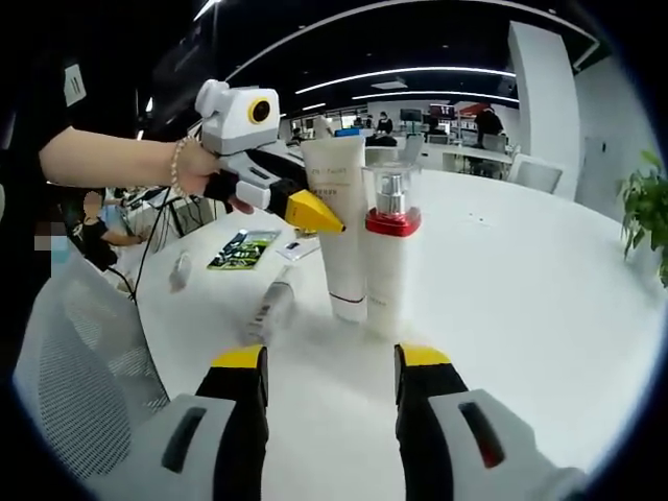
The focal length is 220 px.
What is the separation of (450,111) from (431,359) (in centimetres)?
548.6

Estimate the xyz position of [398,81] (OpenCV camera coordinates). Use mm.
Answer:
(1777, -4483, 4373)

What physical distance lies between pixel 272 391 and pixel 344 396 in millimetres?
67

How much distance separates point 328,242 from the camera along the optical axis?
0.20 m

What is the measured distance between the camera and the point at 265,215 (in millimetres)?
608

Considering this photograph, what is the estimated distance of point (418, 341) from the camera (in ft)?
0.66

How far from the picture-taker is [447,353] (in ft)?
0.59

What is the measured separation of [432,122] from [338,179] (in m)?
5.36

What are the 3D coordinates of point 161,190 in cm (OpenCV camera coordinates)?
(-75.6, -27.1, 74.3)

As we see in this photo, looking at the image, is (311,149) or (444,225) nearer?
(311,149)

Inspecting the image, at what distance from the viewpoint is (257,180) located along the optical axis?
0.17 metres

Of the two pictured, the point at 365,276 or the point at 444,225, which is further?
the point at 444,225

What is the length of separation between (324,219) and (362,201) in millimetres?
34

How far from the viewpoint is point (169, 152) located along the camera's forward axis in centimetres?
18.2

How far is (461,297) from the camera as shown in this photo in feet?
0.79

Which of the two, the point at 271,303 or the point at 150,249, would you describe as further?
the point at 150,249

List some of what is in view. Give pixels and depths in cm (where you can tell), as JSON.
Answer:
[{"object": "white tube", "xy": [348, 261], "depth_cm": 20.0}, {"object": "green card", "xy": [242, 249], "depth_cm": 42.6}, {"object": "bottle", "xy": [387, 245], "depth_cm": 15.7}, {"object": "white table", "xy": [523, 292]}]

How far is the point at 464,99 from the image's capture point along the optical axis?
13.057ft
